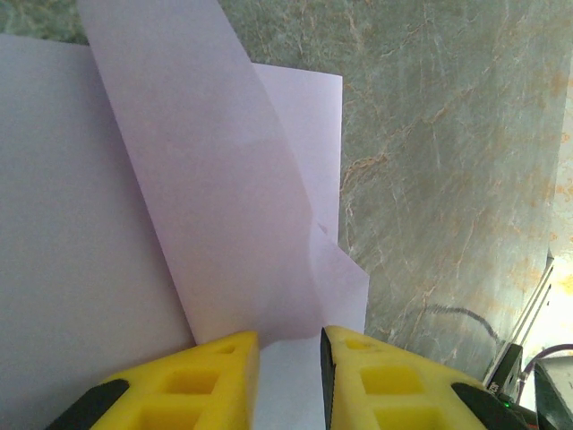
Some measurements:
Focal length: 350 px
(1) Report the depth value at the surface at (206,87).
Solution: Around 0.077 meters.
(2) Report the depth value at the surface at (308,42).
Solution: Around 0.099 meters.
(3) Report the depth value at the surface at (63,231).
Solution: Around 0.062 meters.
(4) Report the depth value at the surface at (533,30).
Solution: Around 0.268 meters.
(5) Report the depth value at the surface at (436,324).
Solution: Around 0.204 meters.
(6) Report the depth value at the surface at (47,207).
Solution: Around 0.060 meters.
